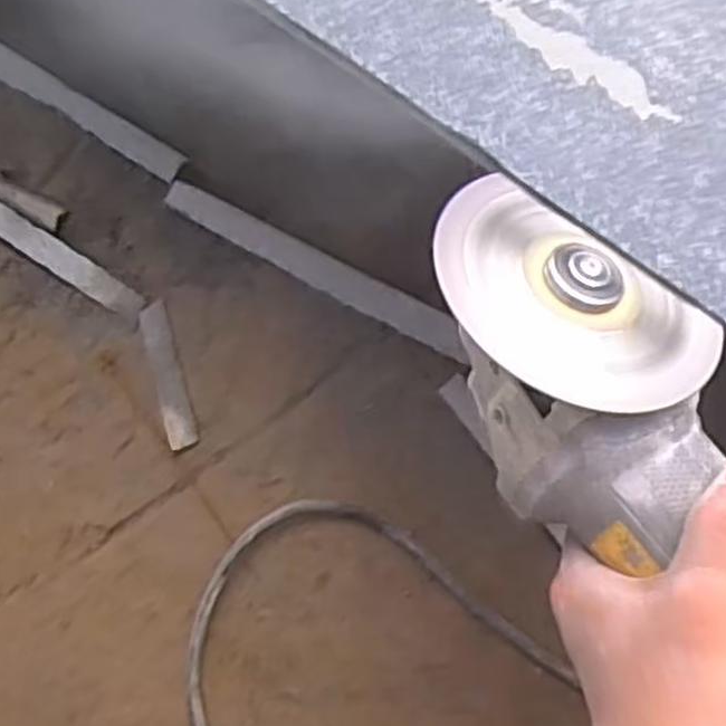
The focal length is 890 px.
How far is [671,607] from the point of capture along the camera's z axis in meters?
0.275

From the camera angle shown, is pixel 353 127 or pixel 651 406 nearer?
pixel 651 406

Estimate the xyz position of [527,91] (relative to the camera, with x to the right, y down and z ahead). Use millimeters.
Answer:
(63, -103, 343)

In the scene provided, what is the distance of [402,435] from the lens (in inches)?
21.11

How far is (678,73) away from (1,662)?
487mm

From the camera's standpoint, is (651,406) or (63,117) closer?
(651,406)

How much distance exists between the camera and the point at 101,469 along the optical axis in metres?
0.546

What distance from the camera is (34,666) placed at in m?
0.529

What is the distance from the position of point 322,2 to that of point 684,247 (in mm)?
169

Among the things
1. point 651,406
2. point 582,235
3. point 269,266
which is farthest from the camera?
point 269,266

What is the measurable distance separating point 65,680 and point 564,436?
1.208ft

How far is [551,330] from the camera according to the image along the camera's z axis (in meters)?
0.301

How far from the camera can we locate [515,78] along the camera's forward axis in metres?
0.344

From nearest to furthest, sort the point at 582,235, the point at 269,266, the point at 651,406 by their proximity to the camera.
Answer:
1. the point at 651,406
2. the point at 582,235
3. the point at 269,266

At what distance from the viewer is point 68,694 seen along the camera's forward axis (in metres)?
0.526

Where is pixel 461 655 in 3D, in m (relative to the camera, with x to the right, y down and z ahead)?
(0.056, 0.165, 0.496)

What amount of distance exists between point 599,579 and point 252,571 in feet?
0.837

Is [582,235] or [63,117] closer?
[582,235]

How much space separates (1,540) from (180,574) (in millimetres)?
124

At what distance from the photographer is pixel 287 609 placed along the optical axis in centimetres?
51.0

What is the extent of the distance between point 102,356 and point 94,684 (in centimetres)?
19.8

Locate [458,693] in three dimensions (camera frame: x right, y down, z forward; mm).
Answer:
(54, 185, 492)

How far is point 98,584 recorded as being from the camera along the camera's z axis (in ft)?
1.732
